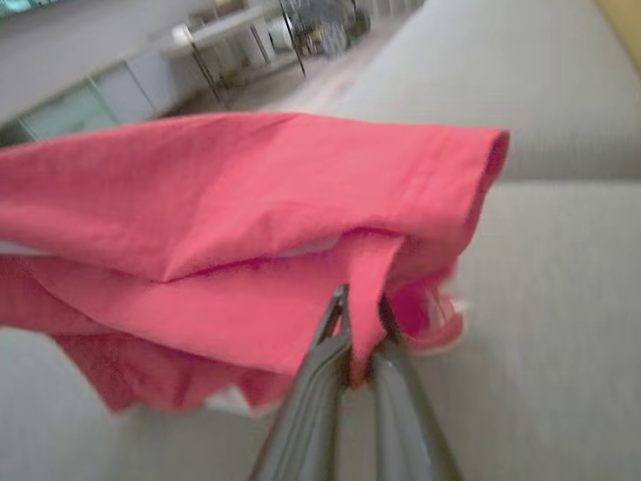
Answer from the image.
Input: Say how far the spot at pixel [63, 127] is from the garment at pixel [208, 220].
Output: Estimated: 220.5 centimeters.
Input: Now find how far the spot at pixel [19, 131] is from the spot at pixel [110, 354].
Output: Best guess: 213.6 centimeters.
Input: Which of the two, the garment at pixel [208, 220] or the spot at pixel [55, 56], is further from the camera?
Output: The spot at pixel [55, 56] is more distant.
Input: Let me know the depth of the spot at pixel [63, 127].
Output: About 187.9 centimeters.
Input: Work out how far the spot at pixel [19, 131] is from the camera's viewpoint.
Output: The spot at pixel [19, 131] sits about 176.7 centimeters away.
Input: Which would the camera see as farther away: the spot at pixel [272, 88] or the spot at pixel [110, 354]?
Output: The spot at pixel [272, 88] is deeper.
